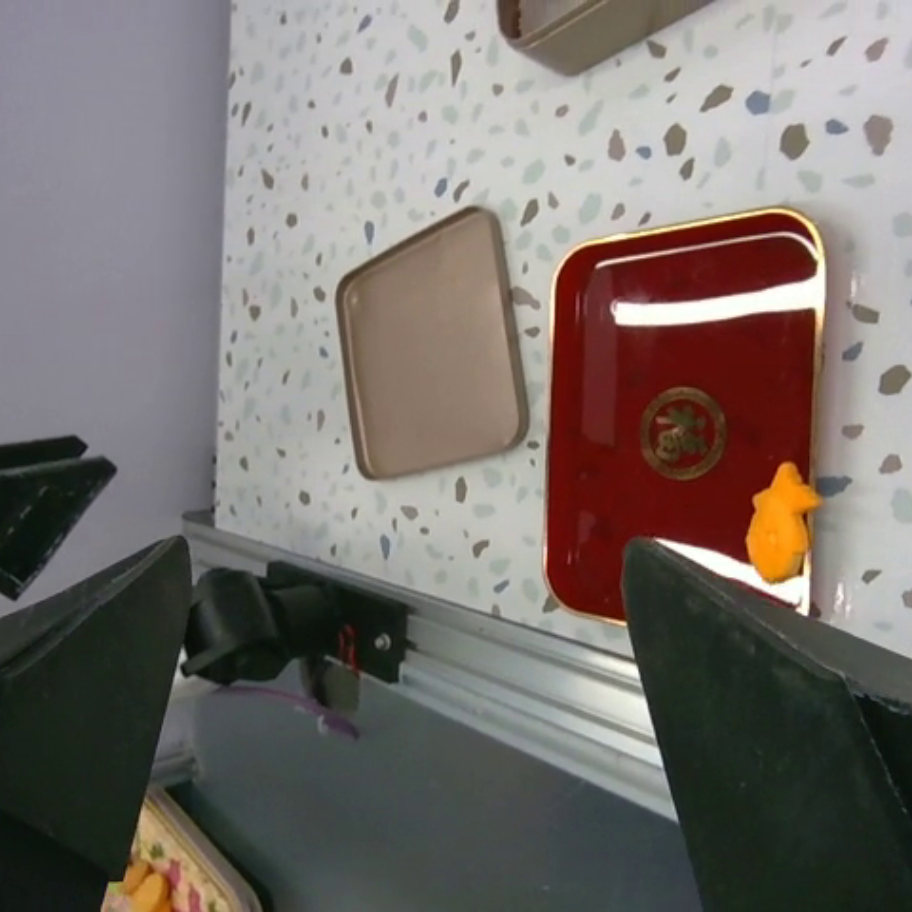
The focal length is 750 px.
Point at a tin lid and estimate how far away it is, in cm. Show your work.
Pixel: (437, 399)
Edge pixels: (411, 238), (447, 465)
Apparent size = sqrt((447 - 411)^2 + (465 - 238)^2) = 230 px
Actual size ≈ 18.8 cm
Depth = focal length * actual size / apparent size = 750 * 18.8 / 230 = 61.3 cm
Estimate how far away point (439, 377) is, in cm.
59.0
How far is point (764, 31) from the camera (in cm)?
40.7
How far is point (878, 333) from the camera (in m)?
0.371
